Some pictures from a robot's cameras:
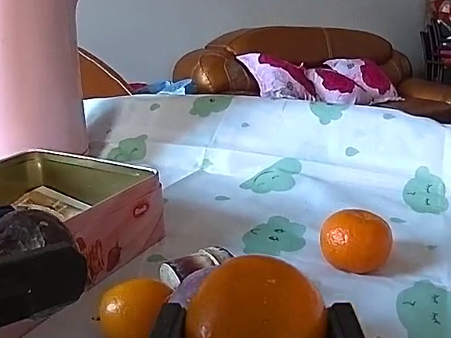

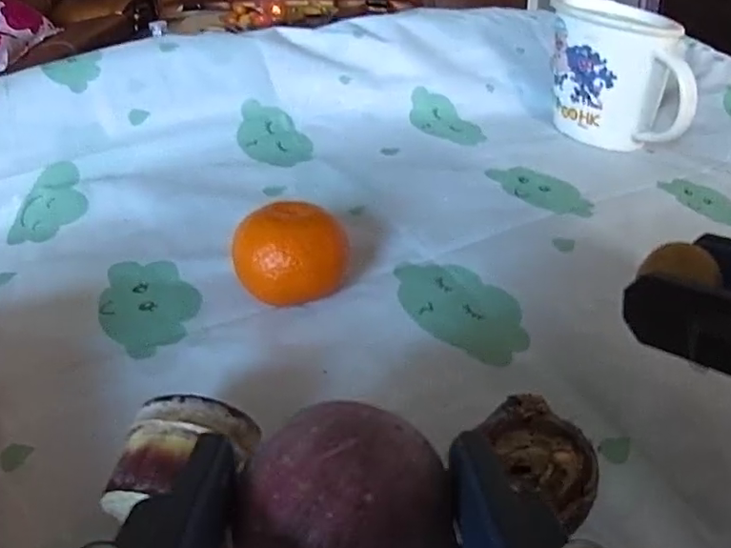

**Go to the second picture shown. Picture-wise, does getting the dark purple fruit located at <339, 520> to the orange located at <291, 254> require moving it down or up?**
up

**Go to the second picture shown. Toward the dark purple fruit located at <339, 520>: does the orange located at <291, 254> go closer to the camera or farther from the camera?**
closer

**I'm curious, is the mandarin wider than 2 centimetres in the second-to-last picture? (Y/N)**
Y

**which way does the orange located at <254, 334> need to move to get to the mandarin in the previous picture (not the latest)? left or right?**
right

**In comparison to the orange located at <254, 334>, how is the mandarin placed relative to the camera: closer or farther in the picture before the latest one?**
farther

